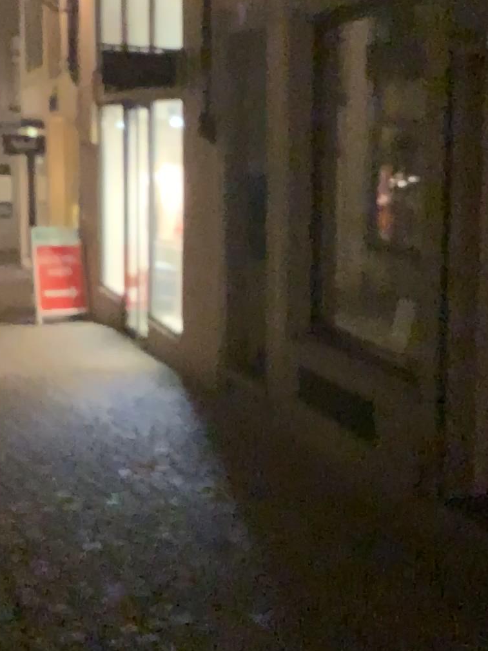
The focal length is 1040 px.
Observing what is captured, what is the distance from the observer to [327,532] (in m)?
4.75

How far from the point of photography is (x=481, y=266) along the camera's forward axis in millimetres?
4960

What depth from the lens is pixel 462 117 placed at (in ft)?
15.8

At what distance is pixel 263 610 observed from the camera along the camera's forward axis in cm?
393

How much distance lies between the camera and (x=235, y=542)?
184 inches

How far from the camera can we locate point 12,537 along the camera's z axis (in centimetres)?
479
